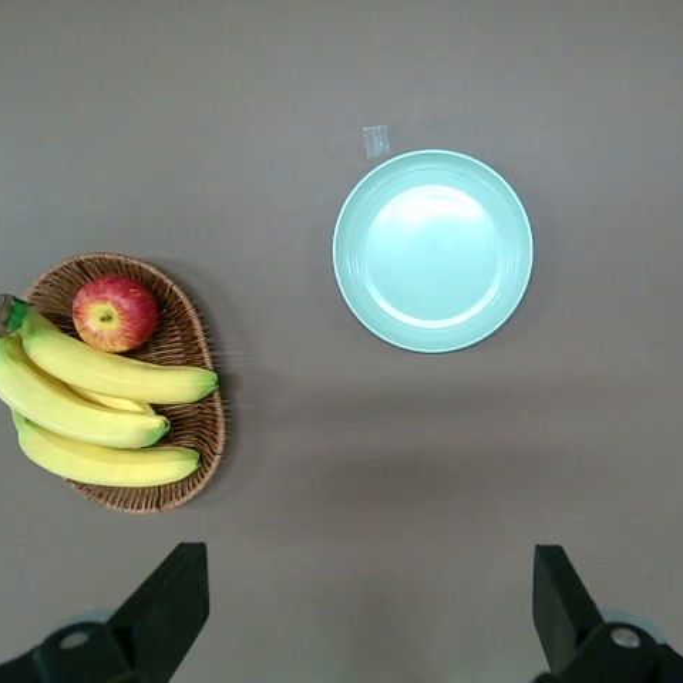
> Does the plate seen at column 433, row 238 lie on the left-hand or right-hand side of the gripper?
right
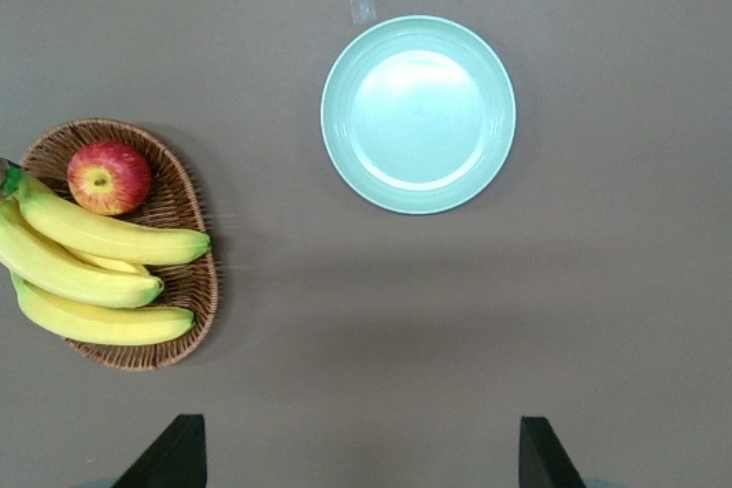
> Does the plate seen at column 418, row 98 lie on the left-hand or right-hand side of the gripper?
right
